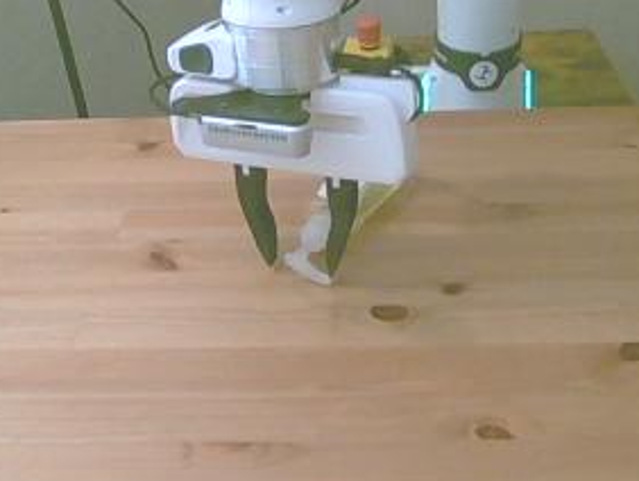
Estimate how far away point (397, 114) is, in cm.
64.8
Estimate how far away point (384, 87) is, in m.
0.647
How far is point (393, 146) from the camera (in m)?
0.654
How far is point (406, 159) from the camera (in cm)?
66.8
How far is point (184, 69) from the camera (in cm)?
67.4
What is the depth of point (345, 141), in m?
0.668
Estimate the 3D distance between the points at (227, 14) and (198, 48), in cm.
4.2
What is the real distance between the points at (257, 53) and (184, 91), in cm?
9.5
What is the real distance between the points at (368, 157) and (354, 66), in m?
0.069
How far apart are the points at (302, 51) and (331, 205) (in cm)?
13.7
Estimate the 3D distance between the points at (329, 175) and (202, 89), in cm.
11.9
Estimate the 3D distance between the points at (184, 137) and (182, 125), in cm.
1.0
